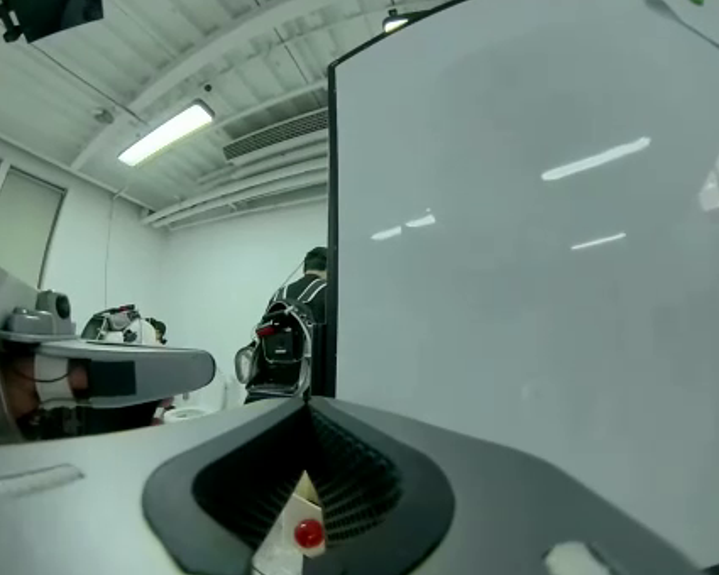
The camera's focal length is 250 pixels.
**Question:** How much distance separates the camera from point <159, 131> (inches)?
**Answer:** About 55.4 in

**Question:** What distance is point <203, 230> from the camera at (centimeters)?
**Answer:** About 297.2 cm

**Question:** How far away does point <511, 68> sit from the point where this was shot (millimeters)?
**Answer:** About 267 mm

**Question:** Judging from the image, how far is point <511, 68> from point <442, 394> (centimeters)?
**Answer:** About 43.1 cm

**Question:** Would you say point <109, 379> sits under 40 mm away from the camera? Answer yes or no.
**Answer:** No

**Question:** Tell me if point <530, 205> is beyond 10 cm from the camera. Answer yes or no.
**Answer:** Yes

